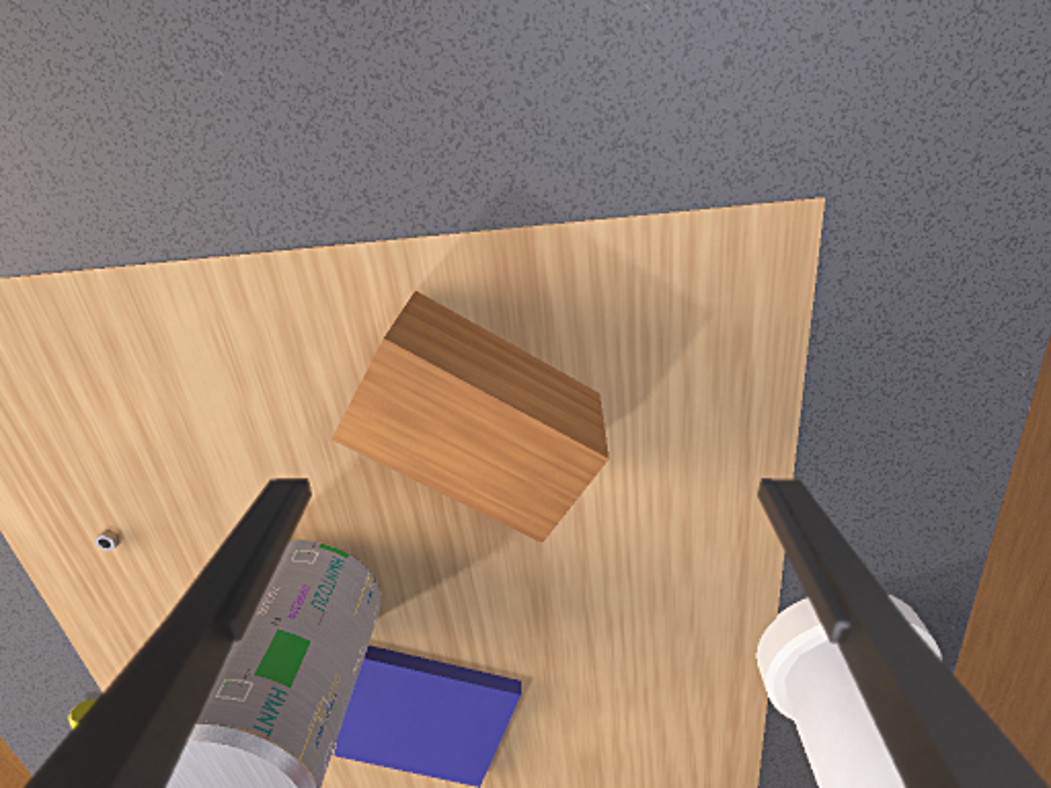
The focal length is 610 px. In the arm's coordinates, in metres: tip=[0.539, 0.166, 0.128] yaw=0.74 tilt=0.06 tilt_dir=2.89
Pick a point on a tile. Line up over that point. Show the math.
Tile: pixel (425, 717)
Where the gripper would land: (545, 262)
Offset right in the picture: about -0.072 m
Offset up in the picture: about -0.277 m
Picture right, in the arm's axes = (cos(yaw), sin(yaw)) = (cos(0.74), sin(0.74)) = (0.738, 0.674)
Picture up, in the arm's axes = (-sin(yaw), cos(yaw)) = (-0.674, 0.738)
Move = offset right * picture right + offset up * picture up = -0.072 * (0.738, 0.674) + (-0.277) * (-0.674, 0.738) = (0.134, -0.253) m
Goal = tip + move = (0.539, 0.166) + (0.134, -0.253) = (0.673, -0.087) m
Distance to move = sqrt(0.134^2 + (-0.253)^2) = 0.286 m
Lined up before moving (within 0.02 m)? 0.286 >= 0.02, so no
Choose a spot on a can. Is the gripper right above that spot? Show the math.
Can: pixel (286, 678)
Where the gripper would land: (545, 262)
Offset right in the picture: about -0.105 m
Offset up in the picture: about -0.152 m
Picture right, in the arm's axes = (cos(yaw), sin(yaw)) = (cos(0.74), sin(0.74)) = (0.738, 0.674)
Picture up, in the arm's axes = (-sin(yaw), cos(yaw)) = (-0.674, 0.738)
Move = offset right * picture right + offset up * picture up = -0.105 * (0.738, 0.674) + (-0.152) * (-0.674, 0.738) = (0.025, -0.183) m
Goal = tip + move = (0.539, 0.166) + (0.025, -0.183) = (0.564, -0.017) m
Distance to move = sqrt(0.025^2 + (-0.183)^2) = 0.185 m
Lined up (within 0.02 m)? 0.185 >= 0.02, so no
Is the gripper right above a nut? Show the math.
Nut: pixel (107, 540)
Where the gripper would land: (545, 262)
Offset right in the picture: about -0.234 m
Offset up in the picture: about -0.152 m
Picture right, in the arm's axes = (cos(yaw), sin(yaw)) = (cos(0.74), sin(0.74)) = (0.738, 0.674)
Picture up, in the arm's axes = (-sin(yaw), cos(yaw)) = (-0.674, 0.738)
Move = offset right * picture right + offset up * picture up = -0.234 * (0.738, 0.674) + (-0.152) * (-0.674, 0.738) = (-0.070, -0.270) m
Goal = tip + move = (0.539, 0.166) + (-0.070, -0.270) = (0.469, -0.104) m
Distance to move = sqrt((-0.070)^2 + (-0.270)^2) = 0.279 m
Lined up (within 0.02 m)? 0.279 >= 0.02, so no
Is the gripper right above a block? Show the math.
Block: pixel (477, 419)
Where the gripper would land: (545, 262)
Offset right in the picture: about -0.024 m
Offset up in the picture: about -0.044 m
Picture right, in the arm's axes = (cos(yaw), sin(yaw)) = (cos(0.74), sin(0.74)) = (0.738, 0.674)
Picture up, in the arm's axes = (-sin(yaw), cos(yaw)) = (-0.674, 0.738)
Move = offset right * picture right + offset up * picture up = -0.024 * (0.738, 0.674) + (-0.044) * (-0.674, 0.738) = (0.012, -0.049) m
Goal = tip + move = (0.539, 0.166) + (0.012, -0.049) = (0.551, 0.117) m
Distance to move = sqrt(0.012^2 + (-0.049)^2) = 0.050 m
Lined up (within 0.02 m)? 0.050 >= 0.02, so no
